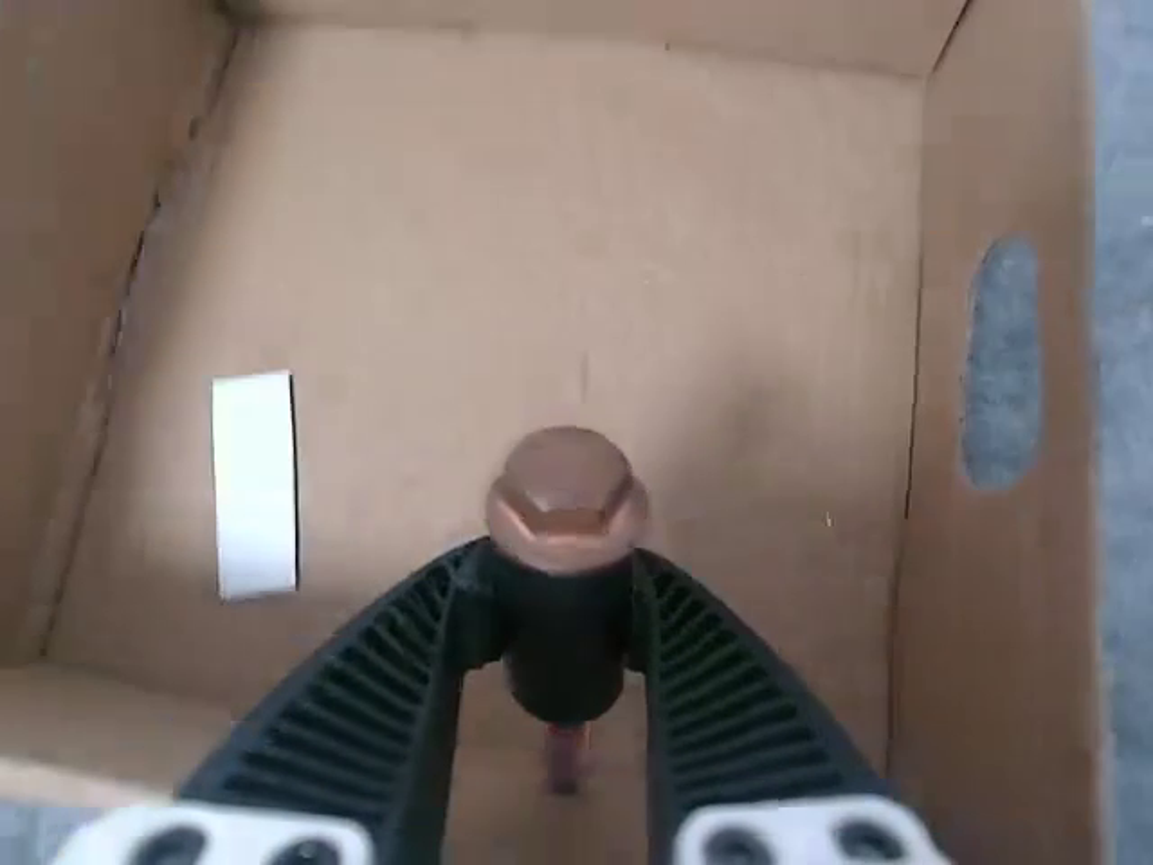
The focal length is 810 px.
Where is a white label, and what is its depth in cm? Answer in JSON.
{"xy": [254, 483], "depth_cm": 19.2}
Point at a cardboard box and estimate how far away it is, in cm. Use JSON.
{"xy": [721, 271], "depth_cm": 20.5}
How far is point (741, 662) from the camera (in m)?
0.099
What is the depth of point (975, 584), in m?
0.149
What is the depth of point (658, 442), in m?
0.192
